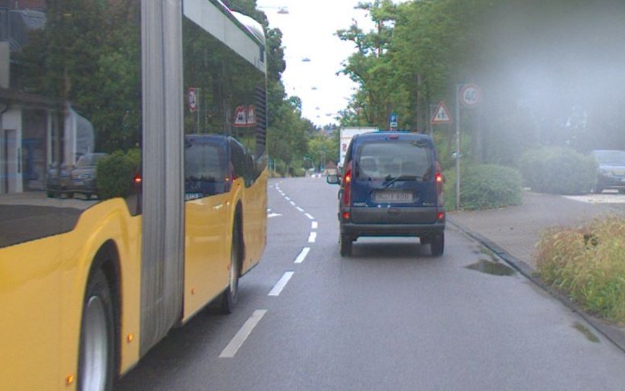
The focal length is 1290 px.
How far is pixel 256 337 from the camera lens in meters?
11.1

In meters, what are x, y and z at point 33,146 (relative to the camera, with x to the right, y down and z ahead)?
(-1.18, -0.20, 5.67)

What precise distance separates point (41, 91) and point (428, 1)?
3492 centimetres

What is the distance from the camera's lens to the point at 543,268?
15814 millimetres

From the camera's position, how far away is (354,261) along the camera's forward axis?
1910 centimetres

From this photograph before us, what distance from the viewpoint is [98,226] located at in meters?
6.56

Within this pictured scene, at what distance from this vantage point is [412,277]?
16.3m

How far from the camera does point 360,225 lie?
748 inches

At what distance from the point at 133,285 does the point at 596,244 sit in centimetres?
744

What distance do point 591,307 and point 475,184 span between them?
2231 cm

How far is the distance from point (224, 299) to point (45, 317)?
6657mm

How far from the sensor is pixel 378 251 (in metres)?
20.6

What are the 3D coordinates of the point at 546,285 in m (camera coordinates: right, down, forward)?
(2.75, 1.01, 15.03)

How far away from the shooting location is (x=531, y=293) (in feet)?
46.7

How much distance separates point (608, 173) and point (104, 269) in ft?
119

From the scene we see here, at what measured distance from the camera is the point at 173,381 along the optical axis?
353 inches

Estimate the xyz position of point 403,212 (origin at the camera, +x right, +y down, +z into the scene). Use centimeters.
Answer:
(134, 24, 1896)

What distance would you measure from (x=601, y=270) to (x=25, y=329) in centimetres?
827
